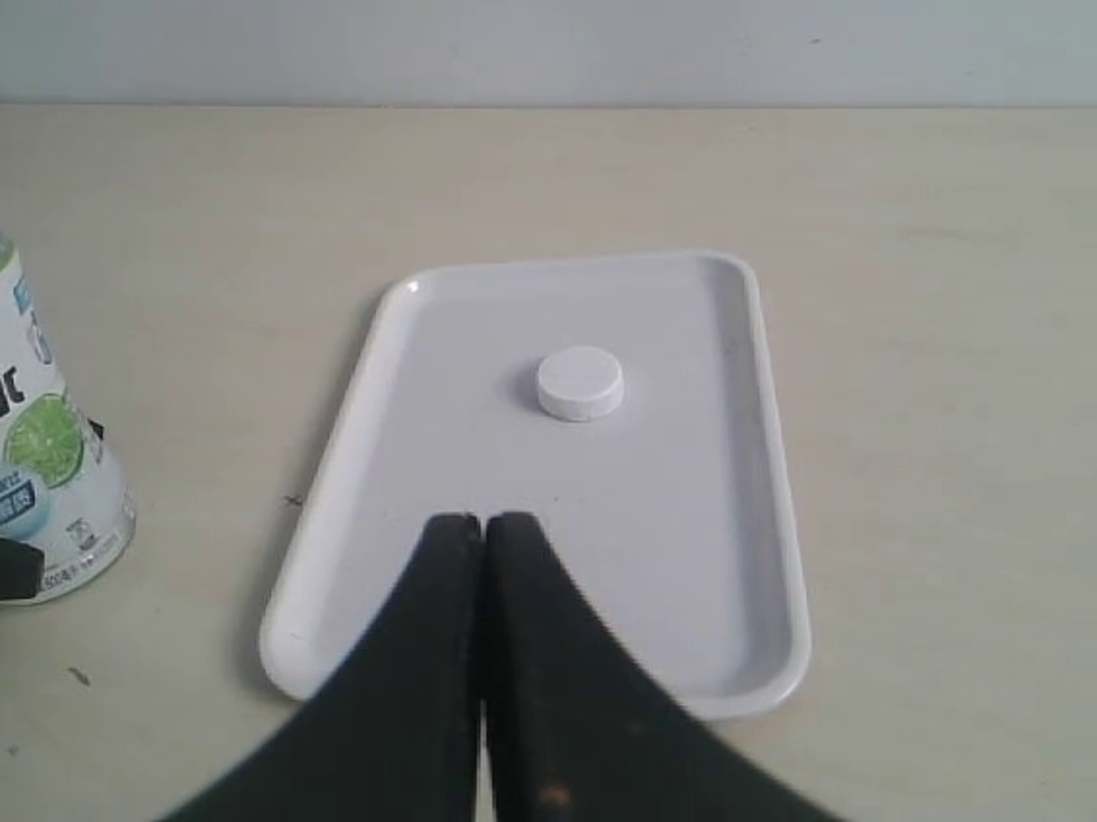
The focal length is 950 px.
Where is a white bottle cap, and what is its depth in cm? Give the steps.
Pixel: (578, 377)
Endpoints: (537, 383), (623, 383)
Apparent size = 623 − 537 = 86 px
Physical size ≈ 3.9 cm
Distance = focal length × physical size / apparent size = 950 × 3.9 / 86 = 43.1 cm
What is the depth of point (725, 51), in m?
0.627
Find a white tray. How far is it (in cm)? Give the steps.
Pixel: (659, 497)
Endpoints: (320, 465), (788, 489)
Apparent size = √((788 − 320)² + (489 − 465)²) = 469 px
Physical size ≈ 19.8 cm
Distance = focal length × physical size / apparent size = 950 × 19.8 / 469 = 40.1 cm
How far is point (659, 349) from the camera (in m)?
0.462
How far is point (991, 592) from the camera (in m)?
0.338
